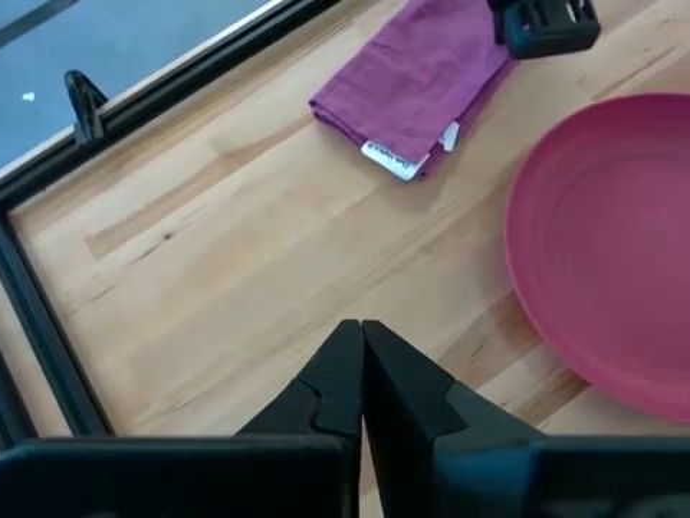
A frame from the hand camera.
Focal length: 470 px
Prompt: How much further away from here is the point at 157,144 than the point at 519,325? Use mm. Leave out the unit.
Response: 62

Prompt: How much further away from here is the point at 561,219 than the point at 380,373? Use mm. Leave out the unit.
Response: 302

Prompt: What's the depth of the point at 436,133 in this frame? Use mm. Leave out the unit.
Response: 406

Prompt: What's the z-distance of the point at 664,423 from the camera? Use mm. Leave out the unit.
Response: 345

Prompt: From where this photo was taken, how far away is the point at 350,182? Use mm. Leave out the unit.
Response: 412

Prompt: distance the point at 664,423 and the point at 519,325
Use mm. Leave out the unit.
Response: 120

